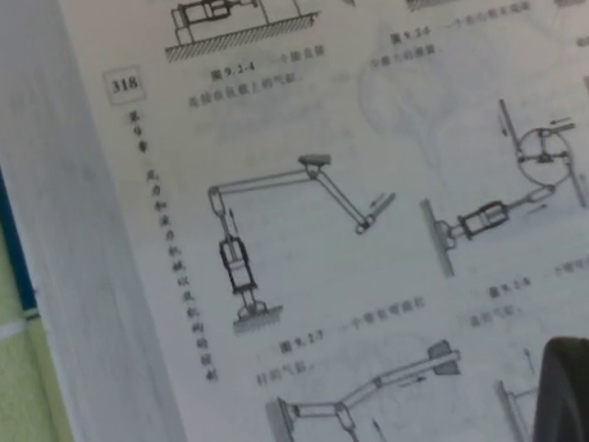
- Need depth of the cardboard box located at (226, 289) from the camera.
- This image doesn't seem to have a cardboard box in it.
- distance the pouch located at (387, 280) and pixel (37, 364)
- This photo doesn't show any pouch.
